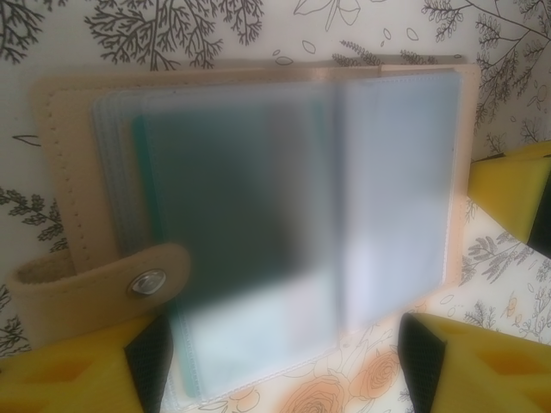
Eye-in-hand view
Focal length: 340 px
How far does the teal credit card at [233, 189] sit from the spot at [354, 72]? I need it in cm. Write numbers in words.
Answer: Six centimetres.
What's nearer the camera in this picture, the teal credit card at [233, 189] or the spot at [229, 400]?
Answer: The teal credit card at [233, 189].
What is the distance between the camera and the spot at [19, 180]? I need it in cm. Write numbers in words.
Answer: Eight centimetres.
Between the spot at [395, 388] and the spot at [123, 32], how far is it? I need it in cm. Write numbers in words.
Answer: Nineteen centimetres.
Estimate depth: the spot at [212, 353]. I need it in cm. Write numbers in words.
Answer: Ten centimetres.
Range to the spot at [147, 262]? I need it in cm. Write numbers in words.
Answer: Eight centimetres.
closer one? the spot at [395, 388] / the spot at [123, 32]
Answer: The spot at [123, 32].
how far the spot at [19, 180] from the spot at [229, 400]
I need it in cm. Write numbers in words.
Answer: Ten centimetres.
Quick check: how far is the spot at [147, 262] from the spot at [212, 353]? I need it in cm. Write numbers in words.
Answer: Four centimetres.
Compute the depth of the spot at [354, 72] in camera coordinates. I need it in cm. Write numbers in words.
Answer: Twelve centimetres.
